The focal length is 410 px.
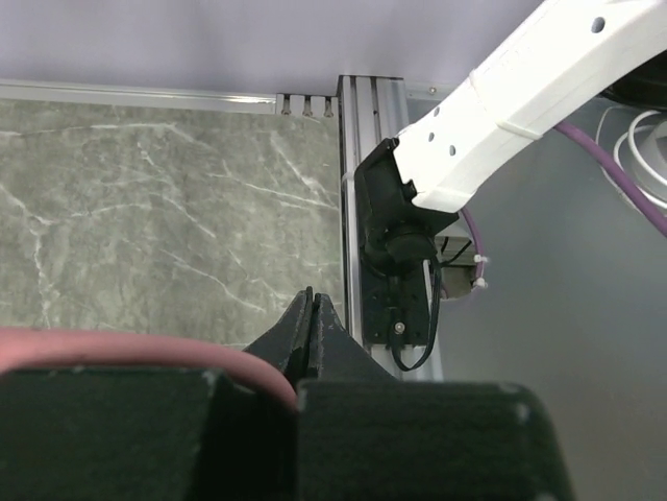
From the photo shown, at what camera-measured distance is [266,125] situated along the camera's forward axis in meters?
0.533

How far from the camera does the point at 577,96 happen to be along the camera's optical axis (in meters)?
0.229

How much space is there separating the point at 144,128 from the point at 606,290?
58.9 cm

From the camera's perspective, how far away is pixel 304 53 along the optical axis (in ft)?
1.817

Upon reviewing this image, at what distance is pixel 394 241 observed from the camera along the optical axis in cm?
32.9

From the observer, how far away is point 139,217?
45.2 centimetres

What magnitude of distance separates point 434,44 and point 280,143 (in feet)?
0.819

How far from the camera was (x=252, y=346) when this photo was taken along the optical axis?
93 millimetres

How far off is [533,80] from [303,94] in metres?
0.423

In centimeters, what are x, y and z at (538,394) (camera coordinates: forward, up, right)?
(40.2, -14.0, 20.5)

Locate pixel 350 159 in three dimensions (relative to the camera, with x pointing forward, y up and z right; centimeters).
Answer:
(51.7, 11.9, 2.4)

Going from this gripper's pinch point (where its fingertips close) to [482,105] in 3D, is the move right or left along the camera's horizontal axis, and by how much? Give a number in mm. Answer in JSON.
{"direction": "right", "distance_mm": 99}

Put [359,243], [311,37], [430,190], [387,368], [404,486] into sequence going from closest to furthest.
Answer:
[404,486] < [430,190] < [387,368] < [359,243] < [311,37]

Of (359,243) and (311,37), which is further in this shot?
(311,37)

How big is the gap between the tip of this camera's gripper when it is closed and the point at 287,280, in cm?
28.8

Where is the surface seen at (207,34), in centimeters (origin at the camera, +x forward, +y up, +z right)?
(52.5, 28.3, -16.1)

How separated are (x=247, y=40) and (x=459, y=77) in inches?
12.02

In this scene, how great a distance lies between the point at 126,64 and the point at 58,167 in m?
0.184

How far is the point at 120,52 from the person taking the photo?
0.542 m

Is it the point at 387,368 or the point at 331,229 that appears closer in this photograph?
the point at 387,368

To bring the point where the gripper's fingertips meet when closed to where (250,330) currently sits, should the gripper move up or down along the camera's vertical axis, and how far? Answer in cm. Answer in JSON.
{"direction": "down", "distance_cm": 5.9}

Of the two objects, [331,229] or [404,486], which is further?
[331,229]

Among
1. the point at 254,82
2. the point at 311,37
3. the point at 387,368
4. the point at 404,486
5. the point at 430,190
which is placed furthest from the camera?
the point at 254,82

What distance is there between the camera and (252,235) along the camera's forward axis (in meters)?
0.455

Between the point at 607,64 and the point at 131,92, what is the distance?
545 mm

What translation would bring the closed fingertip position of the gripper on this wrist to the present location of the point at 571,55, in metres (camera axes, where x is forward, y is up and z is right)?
(0.060, 0.120, 0.130)

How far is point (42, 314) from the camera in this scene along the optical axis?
393 mm
